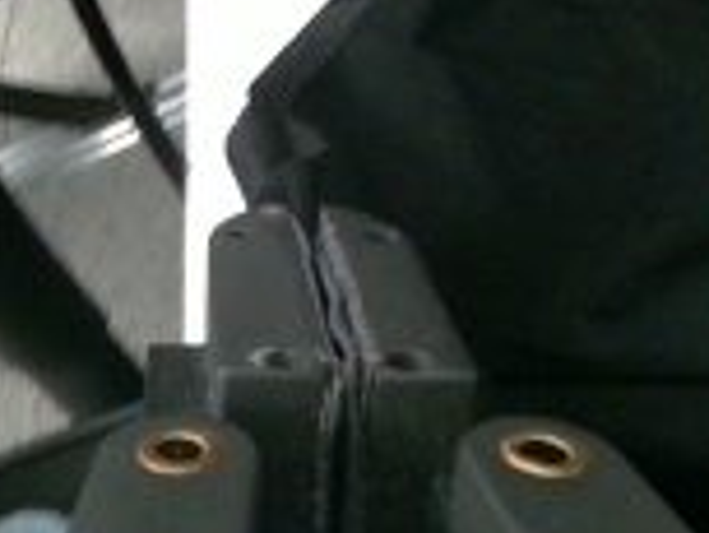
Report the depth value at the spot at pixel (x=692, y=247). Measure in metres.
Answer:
0.170
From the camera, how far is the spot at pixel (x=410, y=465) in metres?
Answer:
0.080
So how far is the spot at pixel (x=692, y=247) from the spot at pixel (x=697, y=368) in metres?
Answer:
0.023
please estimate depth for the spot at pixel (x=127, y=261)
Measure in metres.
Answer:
1.193
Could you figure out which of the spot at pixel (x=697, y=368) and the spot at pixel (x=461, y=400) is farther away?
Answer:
spot at pixel (x=697, y=368)
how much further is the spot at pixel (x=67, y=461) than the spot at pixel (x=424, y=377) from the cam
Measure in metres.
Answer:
0.340
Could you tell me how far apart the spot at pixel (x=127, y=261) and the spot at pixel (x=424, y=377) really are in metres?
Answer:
1.149
